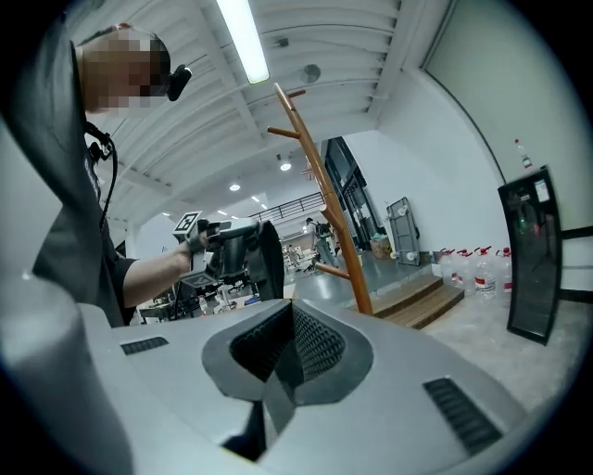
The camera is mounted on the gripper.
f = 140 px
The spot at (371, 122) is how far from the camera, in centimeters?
181.2

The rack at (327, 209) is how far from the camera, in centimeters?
25.0

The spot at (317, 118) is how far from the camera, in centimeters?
173.5

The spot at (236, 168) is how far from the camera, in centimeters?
204.0

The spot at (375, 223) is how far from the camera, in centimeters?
374.9

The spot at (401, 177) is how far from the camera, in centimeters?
184.6

